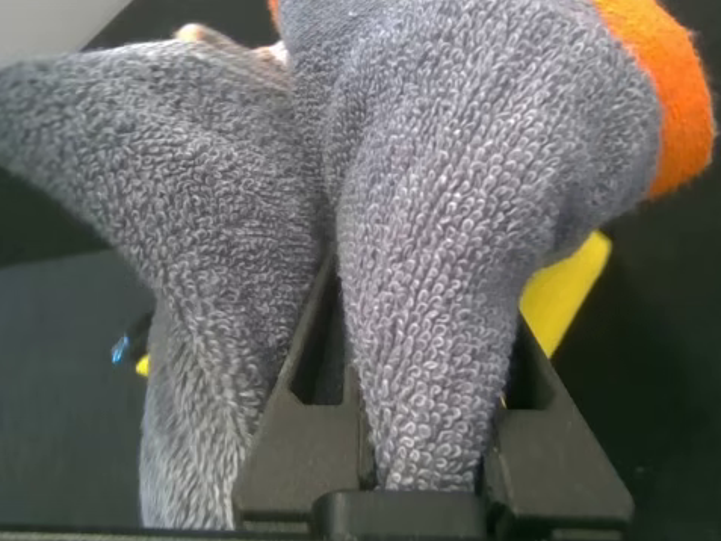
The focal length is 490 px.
camera depth of point 535,168: 7.2cm
point 70,484 vs point 206,222 nearer: point 206,222
point 467,124 distance from lens: 7.7cm
depth of point 413,46: 8.5cm
